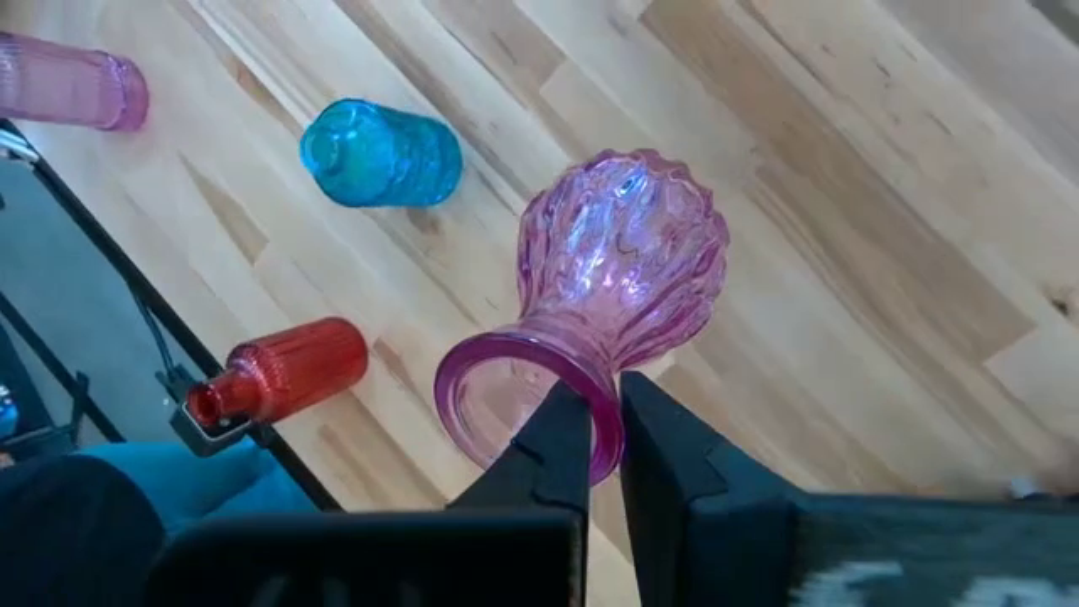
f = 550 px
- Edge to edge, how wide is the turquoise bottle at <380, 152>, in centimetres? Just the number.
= 5.6
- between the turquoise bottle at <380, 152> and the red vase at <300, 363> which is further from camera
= red vase
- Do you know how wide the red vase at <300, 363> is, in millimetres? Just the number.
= 54
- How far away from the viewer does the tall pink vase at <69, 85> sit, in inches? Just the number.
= 16.5
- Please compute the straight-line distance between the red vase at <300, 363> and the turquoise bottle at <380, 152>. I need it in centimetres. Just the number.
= 16.6
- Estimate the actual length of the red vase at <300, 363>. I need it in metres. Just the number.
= 0.130
